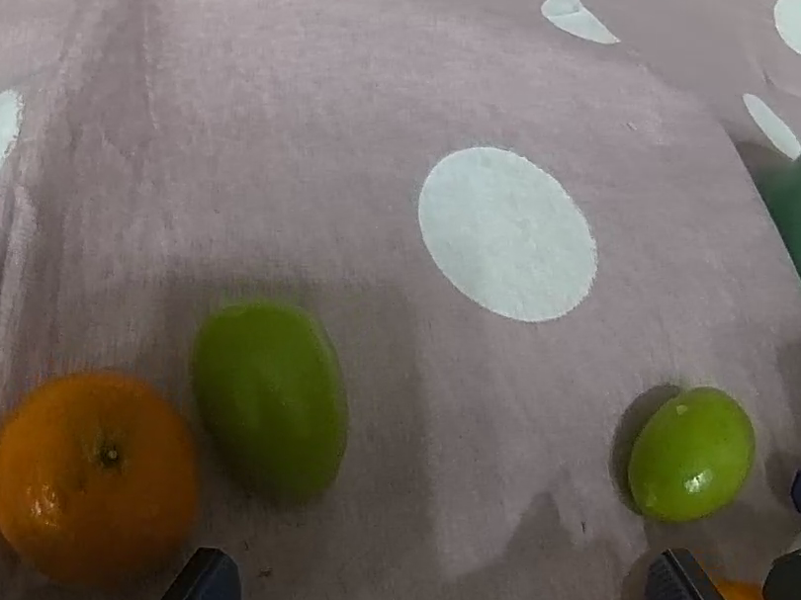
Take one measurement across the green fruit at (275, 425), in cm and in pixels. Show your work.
Real span ≈ 4.4 cm
Edges: (249, 302), (292, 501)
Apparent span = √((292 - 249)² + (501 - 302)²) = 204 px
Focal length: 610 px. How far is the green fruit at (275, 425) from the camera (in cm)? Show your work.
Distance = focal length · real span / apparent span = 610 · 4.4 / 204 = 13.2 cm
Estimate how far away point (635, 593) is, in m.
0.170
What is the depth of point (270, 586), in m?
0.131
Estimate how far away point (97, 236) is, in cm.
13.5
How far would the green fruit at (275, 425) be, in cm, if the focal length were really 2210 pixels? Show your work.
Distance = focal length · real span / apparent span = 2210 · 4.4 / 204 = 47.7 cm
